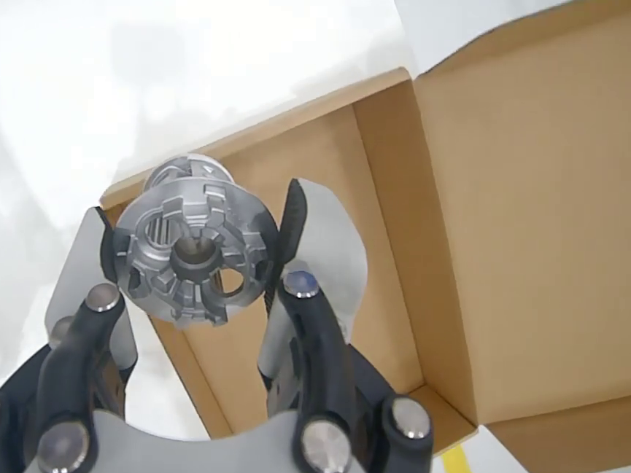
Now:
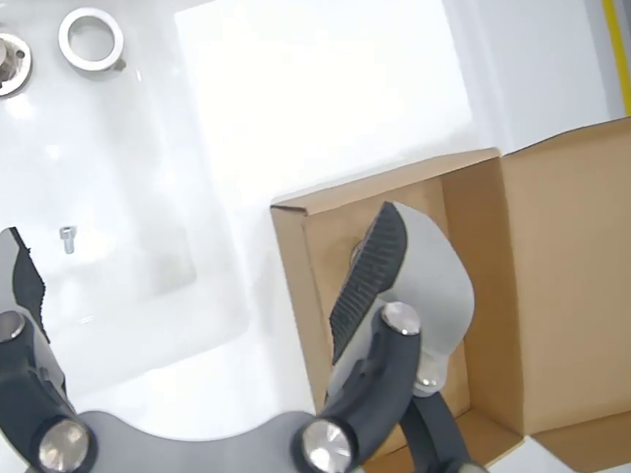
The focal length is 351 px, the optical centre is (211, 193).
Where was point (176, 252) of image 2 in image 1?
[4, 257]
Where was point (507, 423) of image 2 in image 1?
[459, 407]
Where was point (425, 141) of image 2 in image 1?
[327, 66]
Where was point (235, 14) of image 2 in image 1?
out of view
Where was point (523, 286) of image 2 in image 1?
[458, 253]
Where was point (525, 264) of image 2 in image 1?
[458, 225]
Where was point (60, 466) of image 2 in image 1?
on the gripper
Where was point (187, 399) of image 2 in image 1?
hidden
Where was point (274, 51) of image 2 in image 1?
out of view
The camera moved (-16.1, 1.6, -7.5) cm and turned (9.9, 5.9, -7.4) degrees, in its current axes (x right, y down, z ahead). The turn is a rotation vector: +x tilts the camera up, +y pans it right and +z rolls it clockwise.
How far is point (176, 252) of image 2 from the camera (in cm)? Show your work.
Match in image 1: (4, 257)
Lens distortion: small
Without the rotation = (4, 257) rotated by (-9.9, -5.9, 7.4) degrees = (-70, 296)
Parallax in x = -70 − 176 = -246 px
Pixels from centre = -70 − 211 = -281 px
Depth = (focal length × move right − pixels from centre × move ahead) / parallax = (351 × (-16.1) − (-281) × (-7.5)) / (-246) = (-5651.1 − 2107.5) / (-246) = -7758.6 / (-246) = 31.5 cm
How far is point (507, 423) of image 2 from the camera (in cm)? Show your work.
Match in image 1: (459, 407)
Lens distortion: too large to triangulate
Depth ≈ 35.7 cm
